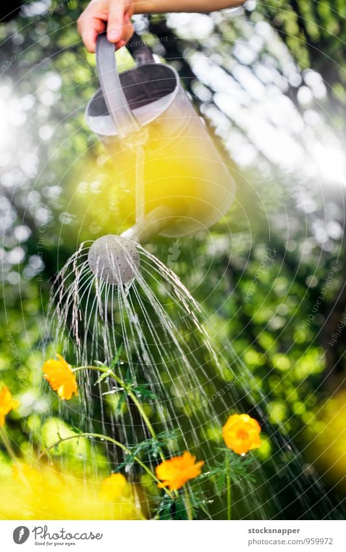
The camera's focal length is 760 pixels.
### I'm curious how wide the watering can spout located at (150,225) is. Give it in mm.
32 millimeters, roughly.

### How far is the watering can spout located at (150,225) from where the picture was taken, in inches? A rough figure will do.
I'd estimate 46 inches.

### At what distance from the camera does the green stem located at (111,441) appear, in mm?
I'd say 1083 millimeters.

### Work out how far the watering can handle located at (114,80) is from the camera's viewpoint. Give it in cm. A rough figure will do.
I'd estimate 103 centimeters.

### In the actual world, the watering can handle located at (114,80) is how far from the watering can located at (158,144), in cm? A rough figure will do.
Just about 12 centimeters.

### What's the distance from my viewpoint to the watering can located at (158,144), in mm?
1111 millimeters from the camera.

